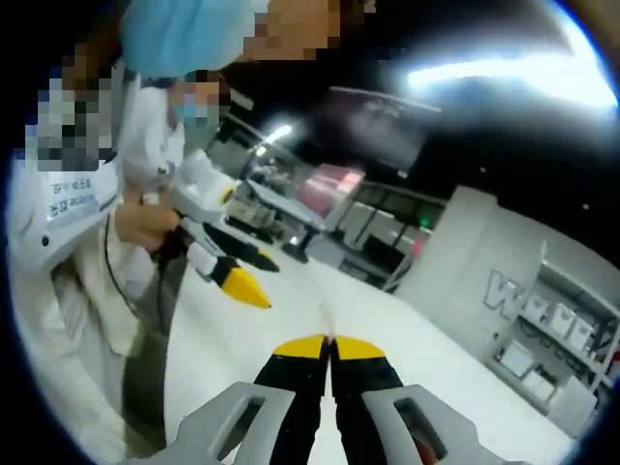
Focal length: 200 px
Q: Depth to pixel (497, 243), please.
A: That's 2.14 m.
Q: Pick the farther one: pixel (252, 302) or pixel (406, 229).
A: Pixel (406, 229) sits farther back.
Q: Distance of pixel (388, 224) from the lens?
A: It's roughly 4.21 m from the lens.
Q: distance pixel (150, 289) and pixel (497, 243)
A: I'd say 3.43 m.
